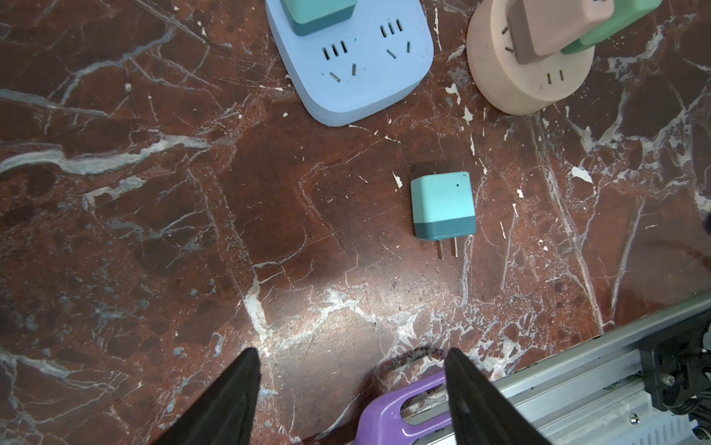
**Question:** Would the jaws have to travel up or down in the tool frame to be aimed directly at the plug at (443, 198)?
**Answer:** Up

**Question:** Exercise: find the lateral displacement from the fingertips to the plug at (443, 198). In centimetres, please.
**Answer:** Right by 6.6cm

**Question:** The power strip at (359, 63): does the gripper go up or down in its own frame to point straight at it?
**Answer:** Up

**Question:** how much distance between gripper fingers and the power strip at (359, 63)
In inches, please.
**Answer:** Approx. 6.4in

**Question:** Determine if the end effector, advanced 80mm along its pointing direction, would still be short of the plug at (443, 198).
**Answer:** Yes

